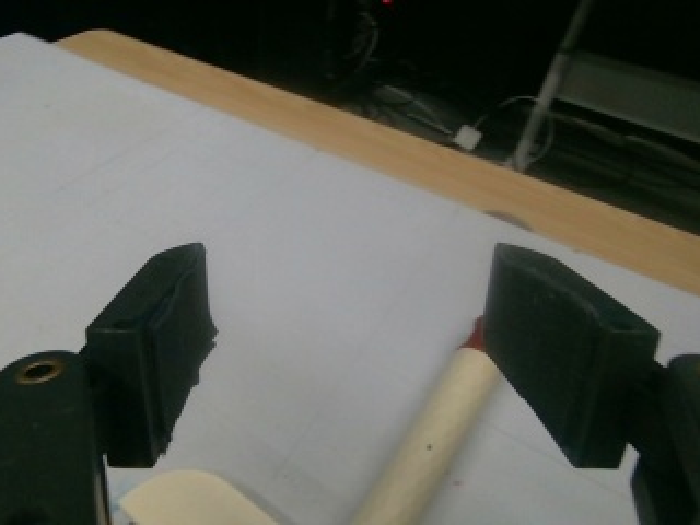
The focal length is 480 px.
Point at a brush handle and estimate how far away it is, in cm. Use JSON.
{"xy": [399, 497], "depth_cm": 17.9}
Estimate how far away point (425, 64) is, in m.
1.729
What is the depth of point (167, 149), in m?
0.370
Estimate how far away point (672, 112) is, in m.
1.263
